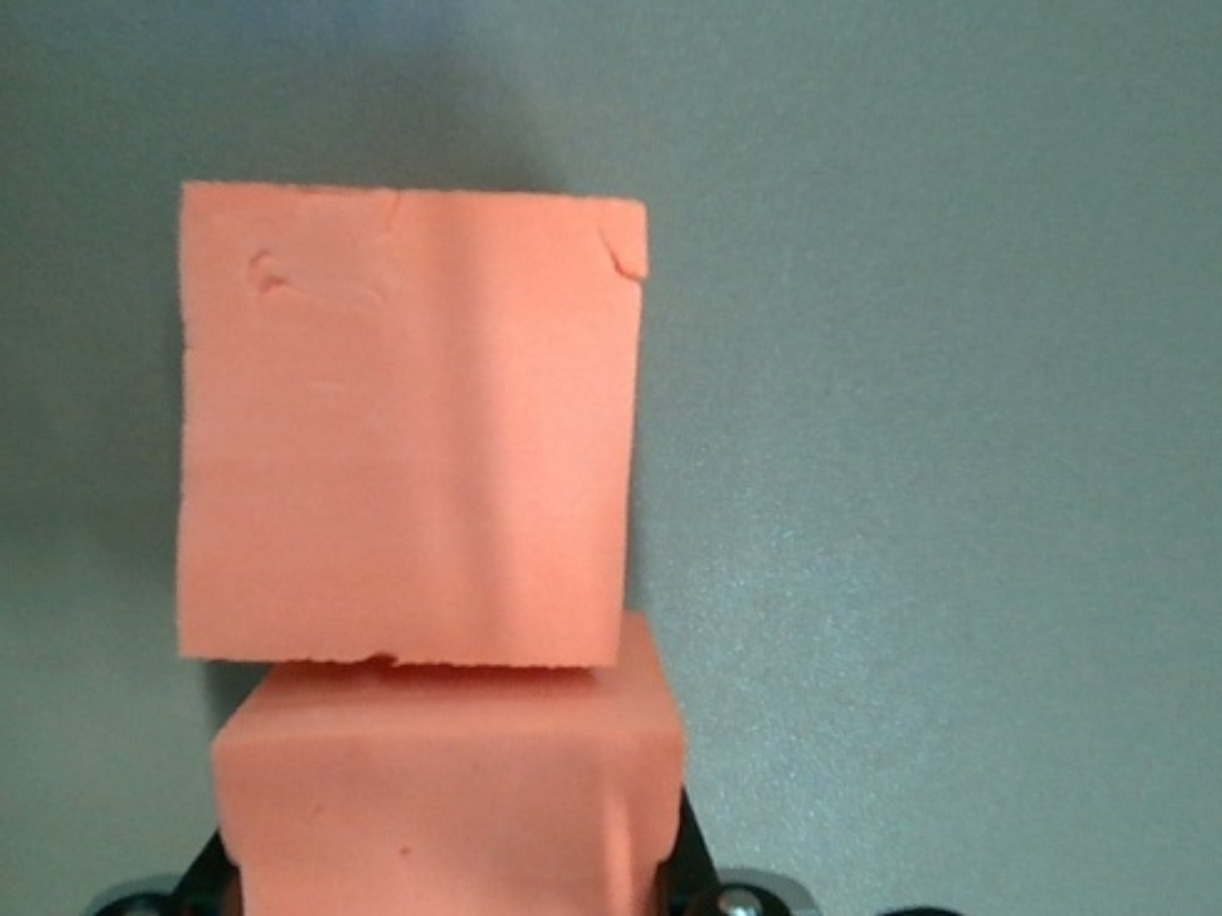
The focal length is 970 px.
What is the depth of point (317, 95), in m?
0.175
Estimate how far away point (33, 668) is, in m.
0.187
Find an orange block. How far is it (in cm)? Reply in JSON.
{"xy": [411, 406], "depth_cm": 12.3}
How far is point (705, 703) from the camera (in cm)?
19.1
